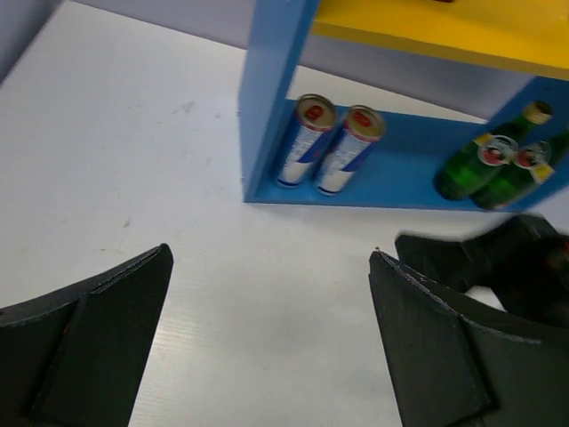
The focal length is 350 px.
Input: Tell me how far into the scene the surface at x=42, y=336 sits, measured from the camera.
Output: 7.1 centimeters
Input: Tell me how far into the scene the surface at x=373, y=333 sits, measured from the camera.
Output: 44.6 centimeters
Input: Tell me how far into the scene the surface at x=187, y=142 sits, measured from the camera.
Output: 50.9 centimeters
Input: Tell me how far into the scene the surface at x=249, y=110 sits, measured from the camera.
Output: 45.1 centimeters
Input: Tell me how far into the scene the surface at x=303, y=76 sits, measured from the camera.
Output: 64.2 centimeters
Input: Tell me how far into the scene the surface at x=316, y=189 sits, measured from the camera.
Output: 51.1 centimeters
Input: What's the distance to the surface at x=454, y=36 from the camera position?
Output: 30.3 centimeters
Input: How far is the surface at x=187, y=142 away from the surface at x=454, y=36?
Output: 36.1 centimeters
